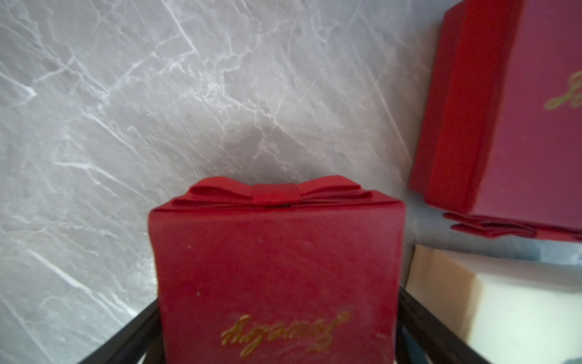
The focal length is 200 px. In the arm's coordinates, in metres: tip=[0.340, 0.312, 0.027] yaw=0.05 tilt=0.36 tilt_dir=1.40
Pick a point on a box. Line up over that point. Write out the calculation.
Box: pixel (276, 267)
Spot straight below the gripper: (286, 294)
Error right in the image ≈ -0.005 m
Error up in the image ≈ 0.026 m
Image right, in the arm's axes = (cos(yaw), sin(yaw)) = (cos(0.05), sin(0.05)) = (0.999, 0.050)
Image up, in the arm's axes = (-sin(yaw), cos(yaw)) = (-0.050, 0.999)
Move = error right × image right + error up × image up = -0.005 × (0.999, 0.050) + 0.026 × (-0.050, 0.999) = (-0.006, 0.026) m
Goal = tip + move = (0.340, 0.312) + (-0.006, 0.026) = (0.334, 0.338) m
Length of the move = √((-0.006)² + 0.026²) = 0.027 m
Lined up before the move (within 0.02 m)? 0.027 ≥ 0.02, so no
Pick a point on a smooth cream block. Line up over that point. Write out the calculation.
Smooth cream block: pixel (504, 299)
Spot straight below the gripper: (286, 294)
Error right in the image ≈ 0.081 m
Error up in the image ≈ 0.011 m, ignoring height (the point only appears below the landing spot because of the viewpoint)
Image right, in the arm's axes = (cos(yaw), sin(yaw)) = (cos(0.05), sin(0.05)) = (0.999, 0.050)
Image up, in the arm's axes = (-sin(yaw), cos(yaw)) = (-0.050, 0.999)
Move = error right × image right + error up × image up = 0.081 × (0.999, 0.050) + 0.011 × (-0.050, 0.999) = (0.080, 0.015) m
Goal = tip + move = (0.340, 0.312) + (0.080, 0.015) = (0.420, 0.327) m
Length of the move = √(0.080² + 0.015²) = 0.081 m
Lined up before the move (within 0.02 m)? 0.081 ≥ 0.02, so no
